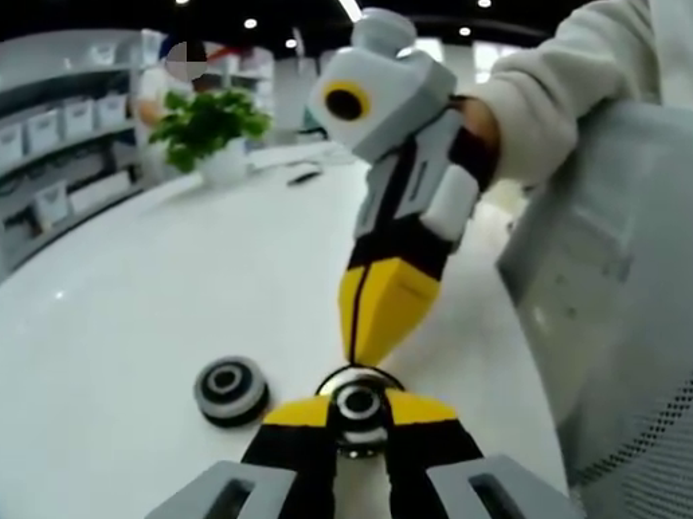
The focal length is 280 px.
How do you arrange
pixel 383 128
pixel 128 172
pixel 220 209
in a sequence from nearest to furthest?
pixel 383 128, pixel 220 209, pixel 128 172

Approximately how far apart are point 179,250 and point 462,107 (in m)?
0.382

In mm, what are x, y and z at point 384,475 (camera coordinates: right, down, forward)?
(16, 97, 100)

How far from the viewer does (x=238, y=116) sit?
643mm

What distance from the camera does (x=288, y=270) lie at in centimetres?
27.6

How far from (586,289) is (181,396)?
29.1cm

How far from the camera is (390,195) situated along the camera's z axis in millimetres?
158

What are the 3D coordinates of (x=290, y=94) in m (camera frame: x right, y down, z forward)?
(-1.009, -2.942, 4.421)

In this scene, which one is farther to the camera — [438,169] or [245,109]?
[245,109]

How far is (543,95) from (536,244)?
5.33 inches

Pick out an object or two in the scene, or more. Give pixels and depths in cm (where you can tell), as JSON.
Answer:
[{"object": "small metal wheel", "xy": [360, 404], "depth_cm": 11.7}, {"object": "thin black rubber ring", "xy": [357, 372]}]

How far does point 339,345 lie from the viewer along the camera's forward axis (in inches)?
7.15

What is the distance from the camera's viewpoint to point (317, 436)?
0.246ft

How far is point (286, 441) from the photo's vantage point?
0.232 feet

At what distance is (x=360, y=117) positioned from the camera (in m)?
0.146

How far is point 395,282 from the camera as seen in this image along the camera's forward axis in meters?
0.113

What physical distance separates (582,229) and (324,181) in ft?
1.744

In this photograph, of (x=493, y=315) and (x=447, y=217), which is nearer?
(x=447, y=217)
